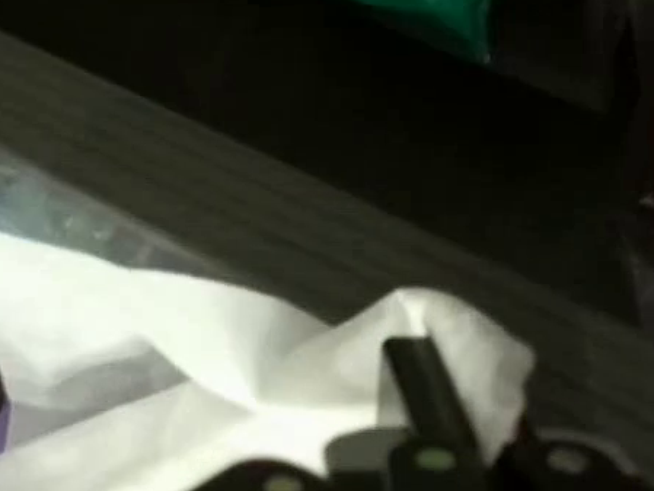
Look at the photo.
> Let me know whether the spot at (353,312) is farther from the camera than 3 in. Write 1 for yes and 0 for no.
1
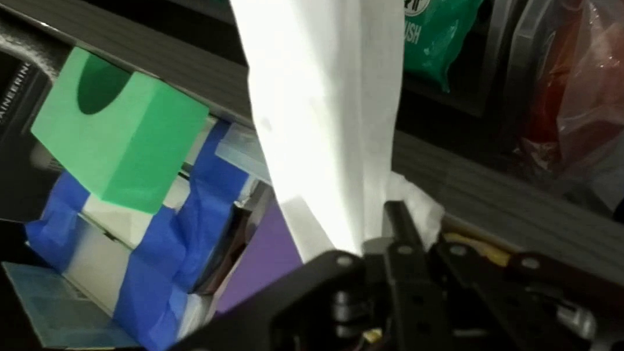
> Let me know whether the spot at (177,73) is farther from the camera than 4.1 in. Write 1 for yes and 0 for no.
1
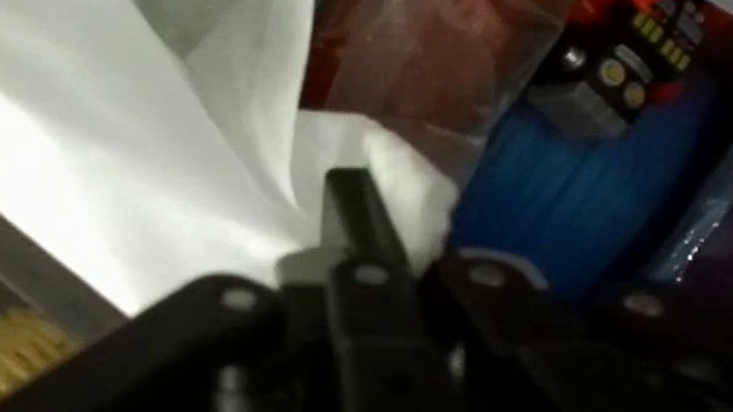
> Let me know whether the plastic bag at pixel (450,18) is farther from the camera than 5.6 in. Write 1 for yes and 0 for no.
1
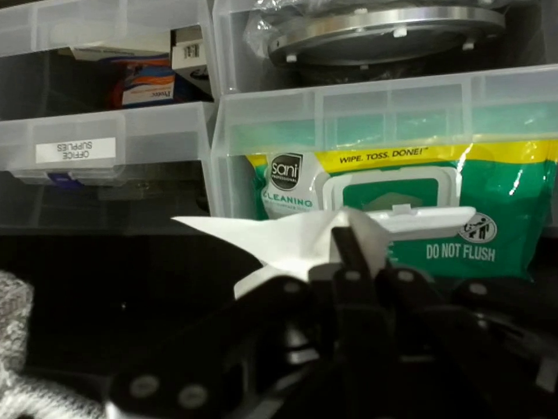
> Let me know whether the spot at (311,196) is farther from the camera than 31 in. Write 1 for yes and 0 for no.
0
